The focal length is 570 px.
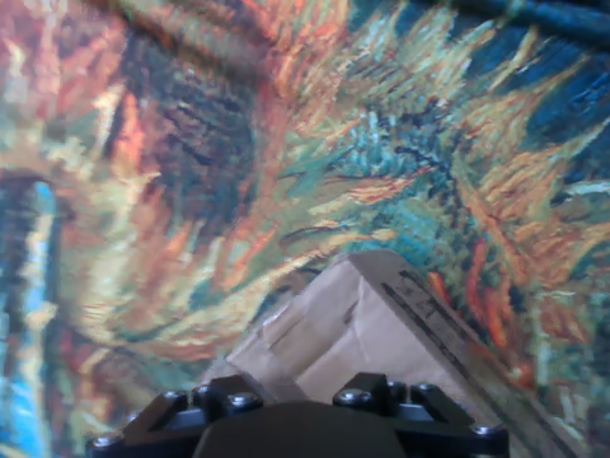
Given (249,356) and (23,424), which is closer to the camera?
(249,356)

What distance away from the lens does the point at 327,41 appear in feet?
1.345

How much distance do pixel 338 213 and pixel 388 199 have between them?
37mm

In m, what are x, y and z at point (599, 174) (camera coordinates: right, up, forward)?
(0.183, 0.034, 0.358)

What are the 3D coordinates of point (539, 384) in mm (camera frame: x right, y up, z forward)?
(151, -100, 371)

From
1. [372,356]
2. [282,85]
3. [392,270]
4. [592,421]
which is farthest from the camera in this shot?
[282,85]

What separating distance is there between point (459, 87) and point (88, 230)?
1.024 ft

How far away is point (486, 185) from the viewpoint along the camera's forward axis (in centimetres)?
37.9

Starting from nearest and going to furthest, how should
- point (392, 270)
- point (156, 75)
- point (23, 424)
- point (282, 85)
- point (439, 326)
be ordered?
point (439, 326), point (392, 270), point (282, 85), point (156, 75), point (23, 424)

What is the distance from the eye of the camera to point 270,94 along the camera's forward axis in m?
0.424

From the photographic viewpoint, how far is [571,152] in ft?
1.189

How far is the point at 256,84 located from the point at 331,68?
0.059 metres

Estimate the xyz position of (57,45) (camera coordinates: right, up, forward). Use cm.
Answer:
(-20.7, 15.4, 48.3)

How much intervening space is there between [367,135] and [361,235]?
7.1 centimetres

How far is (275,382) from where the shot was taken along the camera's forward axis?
266 mm

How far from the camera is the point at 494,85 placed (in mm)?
376

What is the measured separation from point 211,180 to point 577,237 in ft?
0.851

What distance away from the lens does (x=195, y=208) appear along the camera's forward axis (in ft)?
1.462

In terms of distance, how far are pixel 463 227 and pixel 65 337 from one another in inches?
13.17

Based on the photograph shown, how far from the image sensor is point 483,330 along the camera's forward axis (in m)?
0.382

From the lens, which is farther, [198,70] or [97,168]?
[97,168]

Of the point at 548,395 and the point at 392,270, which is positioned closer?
the point at 392,270

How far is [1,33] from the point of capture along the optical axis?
50.1 centimetres
